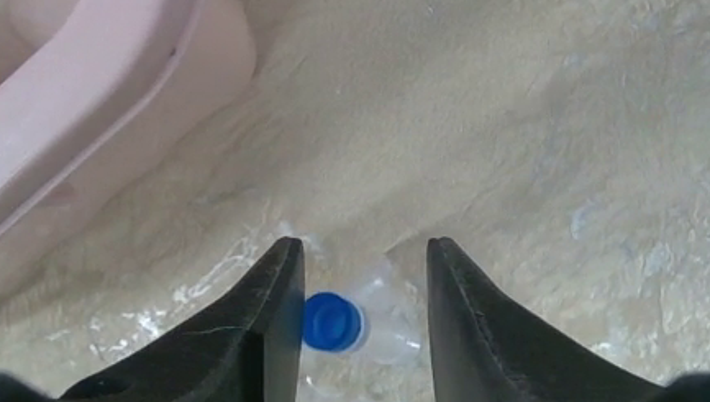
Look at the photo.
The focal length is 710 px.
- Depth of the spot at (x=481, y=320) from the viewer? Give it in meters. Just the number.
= 0.097
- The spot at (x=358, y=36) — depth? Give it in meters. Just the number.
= 0.235
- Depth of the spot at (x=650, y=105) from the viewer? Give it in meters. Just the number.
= 0.225
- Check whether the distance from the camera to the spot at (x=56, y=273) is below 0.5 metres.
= Yes
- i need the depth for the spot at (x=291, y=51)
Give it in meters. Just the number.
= 0.238
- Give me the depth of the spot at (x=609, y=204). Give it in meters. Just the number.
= 0.229
